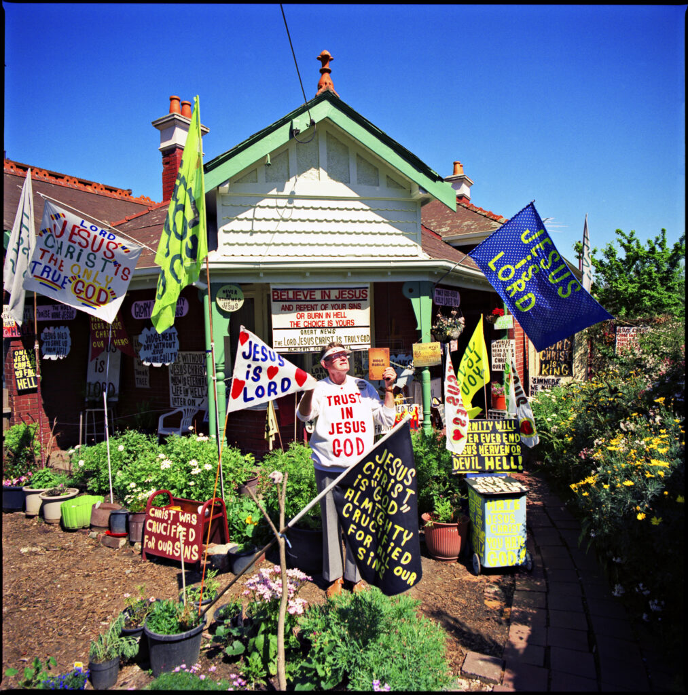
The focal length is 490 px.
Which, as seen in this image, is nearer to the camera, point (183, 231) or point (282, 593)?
point (282, 593)

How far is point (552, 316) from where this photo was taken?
4.82 metres

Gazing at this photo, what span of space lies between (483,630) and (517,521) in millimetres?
1121

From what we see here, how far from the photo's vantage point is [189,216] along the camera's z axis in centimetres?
483

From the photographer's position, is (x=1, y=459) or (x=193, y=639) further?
(x=193, y=639)

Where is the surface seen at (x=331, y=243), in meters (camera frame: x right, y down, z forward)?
(-0.19, -1.52, 7.19)

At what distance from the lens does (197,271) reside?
4805mm

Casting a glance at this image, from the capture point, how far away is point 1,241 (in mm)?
4133

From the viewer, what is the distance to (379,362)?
23.5 ft

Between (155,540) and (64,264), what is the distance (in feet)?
10.9

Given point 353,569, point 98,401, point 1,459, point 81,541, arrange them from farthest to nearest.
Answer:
1. point 98,401
2. point 81,541
3. point 353,569
4. point 1,459

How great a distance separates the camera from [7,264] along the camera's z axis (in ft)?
21.2

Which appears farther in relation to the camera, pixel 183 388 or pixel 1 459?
pixel 183 388

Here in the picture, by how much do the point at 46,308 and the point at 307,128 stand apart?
5.67m

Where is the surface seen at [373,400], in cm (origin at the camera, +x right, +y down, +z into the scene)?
(27, 49, 450)

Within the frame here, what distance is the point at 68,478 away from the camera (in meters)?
7.28

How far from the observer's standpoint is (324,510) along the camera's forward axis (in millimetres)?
4273

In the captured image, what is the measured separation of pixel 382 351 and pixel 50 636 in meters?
4.88

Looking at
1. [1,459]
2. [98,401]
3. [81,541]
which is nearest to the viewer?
[1,459]

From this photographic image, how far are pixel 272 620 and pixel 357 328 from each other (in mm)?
4423

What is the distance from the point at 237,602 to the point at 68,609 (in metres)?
1.76

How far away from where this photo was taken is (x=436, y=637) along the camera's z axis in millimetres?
3242

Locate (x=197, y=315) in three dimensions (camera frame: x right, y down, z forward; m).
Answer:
(-2.42, -0.52, 8.14)
